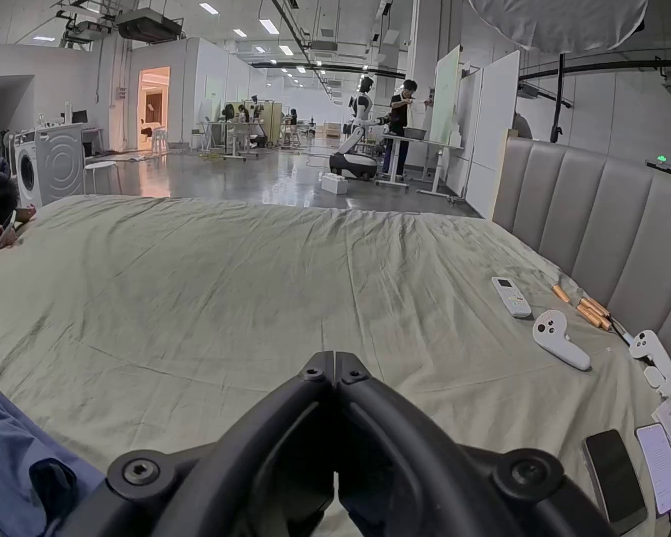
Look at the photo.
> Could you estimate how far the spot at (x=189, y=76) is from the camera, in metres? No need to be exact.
5.2
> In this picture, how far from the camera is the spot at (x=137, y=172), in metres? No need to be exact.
3.9
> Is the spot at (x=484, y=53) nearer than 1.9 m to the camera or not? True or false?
false
